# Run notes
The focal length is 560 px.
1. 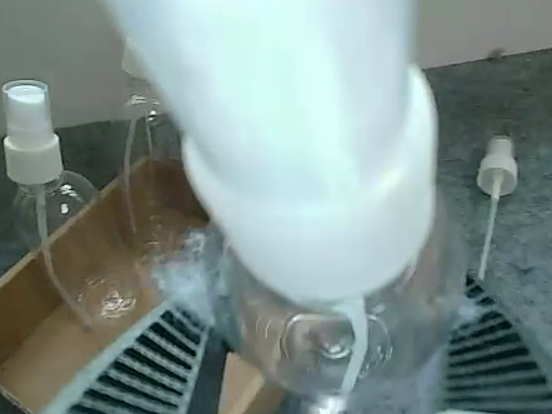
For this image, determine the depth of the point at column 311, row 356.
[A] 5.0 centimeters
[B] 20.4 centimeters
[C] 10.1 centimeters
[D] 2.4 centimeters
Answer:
C
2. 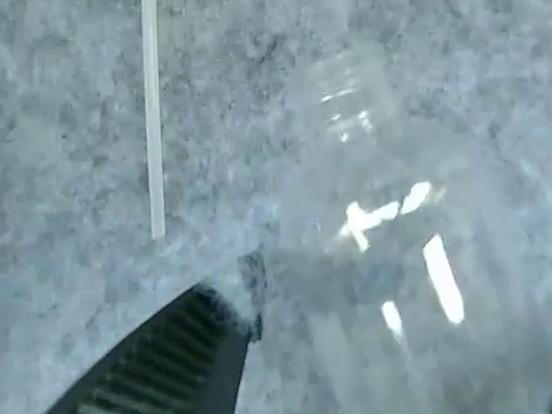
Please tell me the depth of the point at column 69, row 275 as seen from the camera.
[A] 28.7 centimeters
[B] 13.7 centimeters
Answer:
B
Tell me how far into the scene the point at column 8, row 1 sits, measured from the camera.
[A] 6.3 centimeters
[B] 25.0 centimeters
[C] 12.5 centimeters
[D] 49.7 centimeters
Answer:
C
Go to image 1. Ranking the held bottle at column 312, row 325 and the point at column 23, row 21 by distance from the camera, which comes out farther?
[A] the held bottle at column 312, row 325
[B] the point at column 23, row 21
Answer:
B
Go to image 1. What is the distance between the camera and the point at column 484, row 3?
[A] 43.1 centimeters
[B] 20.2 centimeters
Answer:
A
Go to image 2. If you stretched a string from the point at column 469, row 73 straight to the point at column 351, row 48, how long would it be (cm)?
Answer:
2.6 centimeters
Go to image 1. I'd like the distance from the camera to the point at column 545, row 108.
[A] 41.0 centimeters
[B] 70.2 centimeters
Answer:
A
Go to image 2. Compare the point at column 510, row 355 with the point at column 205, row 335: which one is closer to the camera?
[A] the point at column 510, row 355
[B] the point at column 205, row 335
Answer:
B
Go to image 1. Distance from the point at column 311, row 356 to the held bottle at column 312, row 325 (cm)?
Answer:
0.6 centimeters
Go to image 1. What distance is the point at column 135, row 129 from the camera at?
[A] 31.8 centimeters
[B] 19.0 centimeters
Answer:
A
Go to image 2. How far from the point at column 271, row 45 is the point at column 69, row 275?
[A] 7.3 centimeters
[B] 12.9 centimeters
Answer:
A
